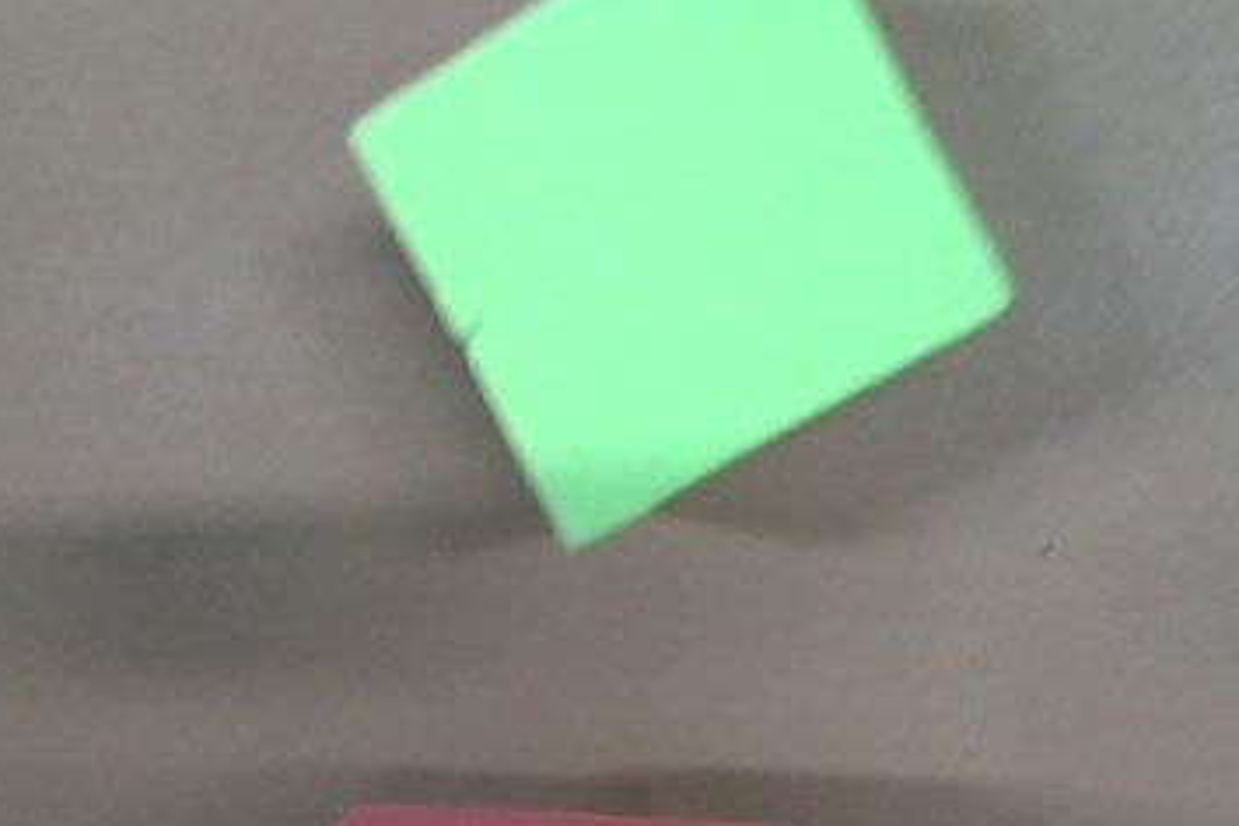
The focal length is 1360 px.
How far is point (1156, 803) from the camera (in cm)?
21.9
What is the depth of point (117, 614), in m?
0.247
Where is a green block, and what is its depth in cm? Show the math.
Location: (677, 208)
Edges: (447, 319), (900, 76)
Apparent size = sqrt((900 - 447)**2 + (319 - 76)**2) = 514 px
Actual size ~ 6.0 cm
Distance = focal length * actual size / apparent size = 1360 * 6.0 / 514 = 15.9 cm
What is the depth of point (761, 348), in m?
0.161
